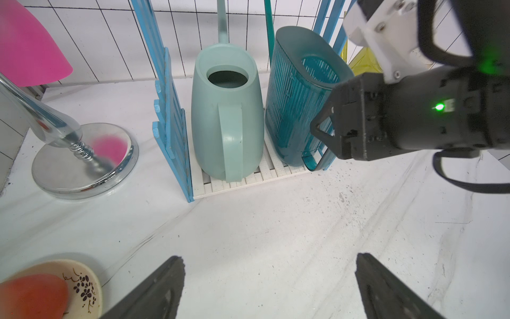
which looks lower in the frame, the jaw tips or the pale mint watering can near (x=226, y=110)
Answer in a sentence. The jaw tips are lower in the frame.
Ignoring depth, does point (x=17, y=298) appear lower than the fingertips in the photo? Yes.
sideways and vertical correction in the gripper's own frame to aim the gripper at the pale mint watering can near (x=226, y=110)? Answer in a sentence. The sideways and vertical offset from the gripper's axis to the pale mint watering can near (x=226, y=110) is 4.1 centimetres to the left and 4.0 centimetres up.
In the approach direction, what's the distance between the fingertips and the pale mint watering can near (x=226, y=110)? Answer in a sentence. Along where the gripper points, the separation between its tips and the pale mint watering can near (x=226, y=110) is 15.1 centimetres.
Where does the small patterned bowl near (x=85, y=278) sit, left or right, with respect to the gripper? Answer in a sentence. Relative to the gripper, the small patterned bowl near (x=85, y=278) is on the left.
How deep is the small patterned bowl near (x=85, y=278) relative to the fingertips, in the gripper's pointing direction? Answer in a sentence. Looking down the gripper's axis, the fingertips are behind the small patterned bowl near (x=85, y=278) by 8.0 centimetres.
